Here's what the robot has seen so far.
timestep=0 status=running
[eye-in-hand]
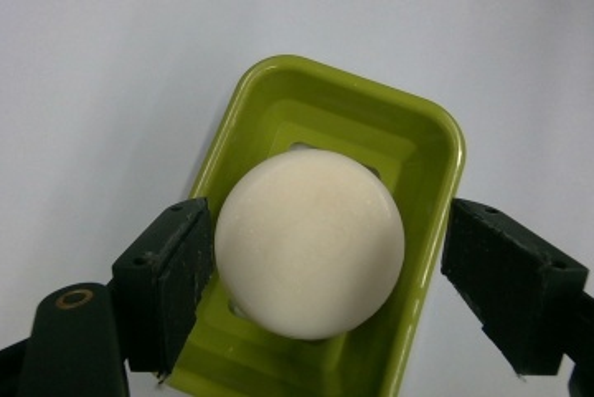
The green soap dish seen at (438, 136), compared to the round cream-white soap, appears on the right side in the image.
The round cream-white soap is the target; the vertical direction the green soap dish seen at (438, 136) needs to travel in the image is down.
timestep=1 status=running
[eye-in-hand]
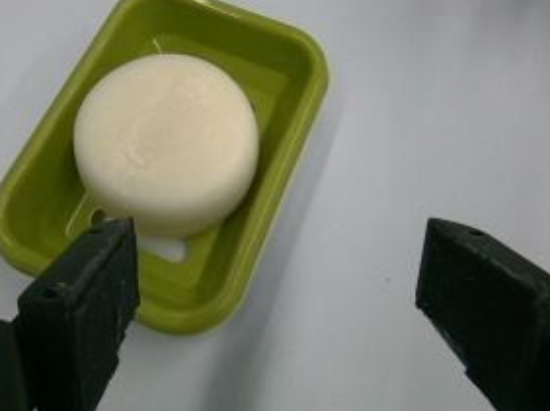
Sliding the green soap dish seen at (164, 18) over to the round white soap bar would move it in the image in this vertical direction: down.
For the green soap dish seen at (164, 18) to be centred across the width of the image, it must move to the right.
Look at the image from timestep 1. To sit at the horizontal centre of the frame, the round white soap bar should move right.
